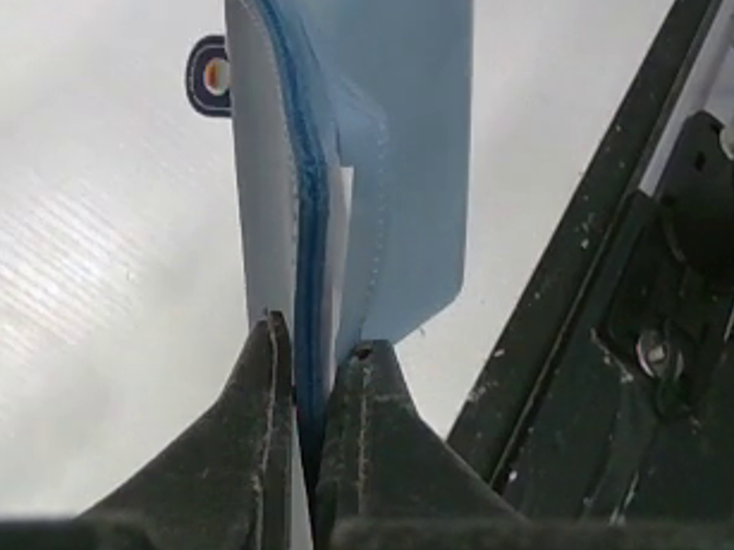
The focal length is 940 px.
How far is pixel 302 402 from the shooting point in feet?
0.371

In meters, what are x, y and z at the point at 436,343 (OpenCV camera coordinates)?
(0.034, 0.032, 0.451)

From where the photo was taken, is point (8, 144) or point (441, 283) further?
point (8, 144)

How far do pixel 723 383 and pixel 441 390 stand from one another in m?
0.183

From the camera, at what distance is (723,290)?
537 mm

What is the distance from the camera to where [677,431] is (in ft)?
1.623

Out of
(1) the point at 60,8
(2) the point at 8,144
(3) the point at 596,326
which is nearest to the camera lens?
(2) the point at 8,144

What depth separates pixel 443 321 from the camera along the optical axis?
1.502 ft

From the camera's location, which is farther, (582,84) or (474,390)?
(582,84)

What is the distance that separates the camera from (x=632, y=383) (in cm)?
49.4

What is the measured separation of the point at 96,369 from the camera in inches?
14.81

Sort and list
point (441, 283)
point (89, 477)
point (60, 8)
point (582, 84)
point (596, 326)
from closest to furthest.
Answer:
point (441, 283) < point (89, 477) < point (60, 8) < point (596, 326) < point (582, 84)

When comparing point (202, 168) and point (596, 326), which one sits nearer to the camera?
point (202, 168)

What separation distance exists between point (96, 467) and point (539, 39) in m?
0.366

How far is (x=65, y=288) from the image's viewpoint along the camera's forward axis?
383 millimetres

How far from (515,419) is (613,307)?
92mm

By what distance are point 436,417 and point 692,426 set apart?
157mm

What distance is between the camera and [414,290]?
0.721 ft

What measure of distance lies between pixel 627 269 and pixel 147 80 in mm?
275

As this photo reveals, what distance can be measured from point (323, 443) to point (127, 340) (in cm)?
30.1

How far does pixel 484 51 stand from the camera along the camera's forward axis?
543 mm

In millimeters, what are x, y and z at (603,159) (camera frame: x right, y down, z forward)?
(141, -69, 554)

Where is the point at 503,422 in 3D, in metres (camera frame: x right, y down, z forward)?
(0.066, 0.071, 0.454)
